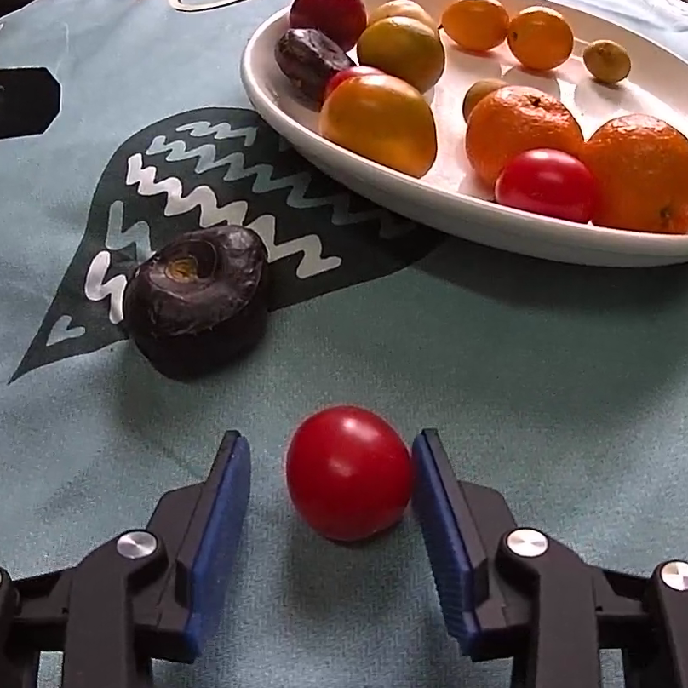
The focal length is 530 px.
> Which one is less deep in the scene, the white plate or the red tomato at column 350, row 473?
the red tomato
> Determine whether the dark wrinkled fruit at column 194, row 308 is wider than 3.1cm.
yes
> What's the distance from my viewpoint to the dark wrinkled fruit at column 194, row 308?
approximately 13.5cm
> dist the dark wrinkled fruit at column 194, row 308 to the red tomato at column 350, row 473?
approximately 6.1cm
